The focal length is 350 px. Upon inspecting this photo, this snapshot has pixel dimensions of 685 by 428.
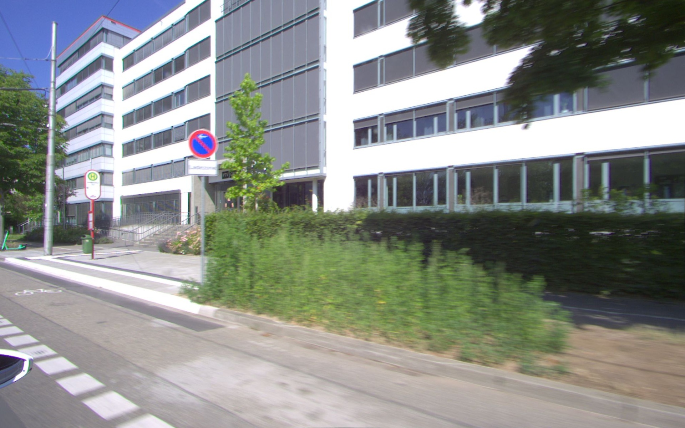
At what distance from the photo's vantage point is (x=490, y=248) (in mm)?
8061

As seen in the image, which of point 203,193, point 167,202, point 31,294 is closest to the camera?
point 31,294

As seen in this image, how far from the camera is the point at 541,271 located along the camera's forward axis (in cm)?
749

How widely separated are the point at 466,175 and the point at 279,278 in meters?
16.4

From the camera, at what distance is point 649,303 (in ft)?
20.9

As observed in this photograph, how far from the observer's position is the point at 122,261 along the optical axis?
1359cm

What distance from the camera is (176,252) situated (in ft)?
54.0

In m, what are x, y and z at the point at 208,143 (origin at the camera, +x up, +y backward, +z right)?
(6.23, -29.37, -11.30)

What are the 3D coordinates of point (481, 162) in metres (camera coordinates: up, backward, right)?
(2.55, -15.91, 6.27)

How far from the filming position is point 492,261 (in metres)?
7.97

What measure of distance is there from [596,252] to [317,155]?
55.3 feet

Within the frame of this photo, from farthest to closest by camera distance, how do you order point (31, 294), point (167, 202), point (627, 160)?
point (167, 202)
point (627, 160)
point (31, 294)

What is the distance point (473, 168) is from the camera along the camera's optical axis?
16.1m

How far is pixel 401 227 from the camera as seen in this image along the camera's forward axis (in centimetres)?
946

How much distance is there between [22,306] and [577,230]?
1088cm

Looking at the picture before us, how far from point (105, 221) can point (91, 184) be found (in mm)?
20469

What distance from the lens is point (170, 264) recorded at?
12527 mm

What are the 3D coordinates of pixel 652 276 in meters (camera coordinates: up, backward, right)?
(-0.99, -6.46, 5.71)

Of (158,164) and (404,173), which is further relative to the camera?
(158,164)

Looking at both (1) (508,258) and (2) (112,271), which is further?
(2) (112,271)

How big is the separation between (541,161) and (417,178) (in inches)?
309

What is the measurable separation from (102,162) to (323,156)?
31022 millimetres

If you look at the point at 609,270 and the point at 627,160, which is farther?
the point at 627,160
